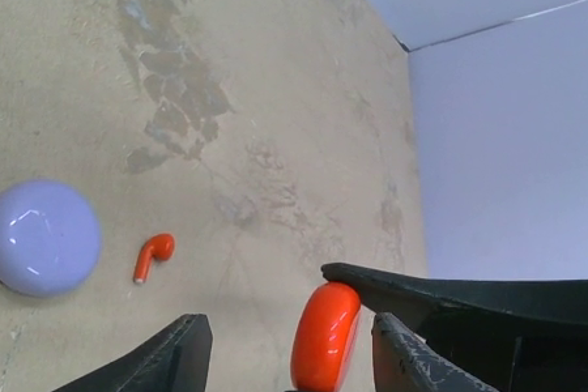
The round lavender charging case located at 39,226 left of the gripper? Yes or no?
yes
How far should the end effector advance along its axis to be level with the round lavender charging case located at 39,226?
Around 6.1 cm to go.
